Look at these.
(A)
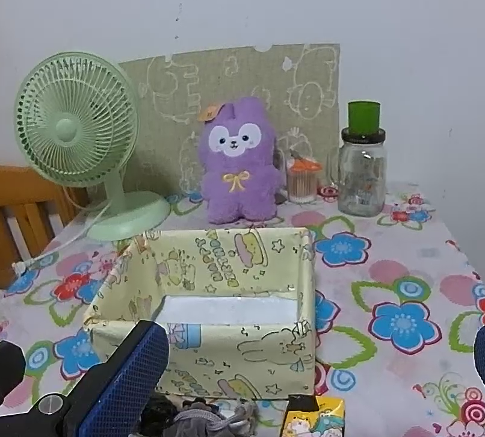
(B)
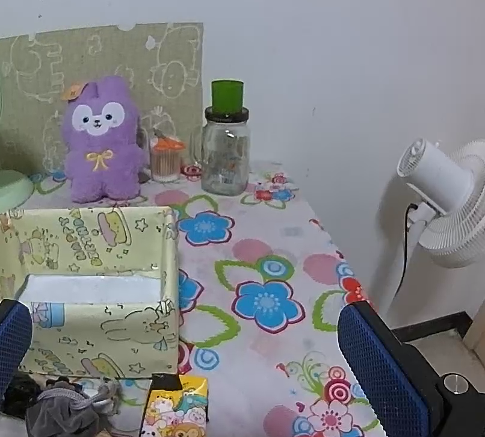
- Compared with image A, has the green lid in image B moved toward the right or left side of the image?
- left
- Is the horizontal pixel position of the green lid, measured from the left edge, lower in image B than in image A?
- yes
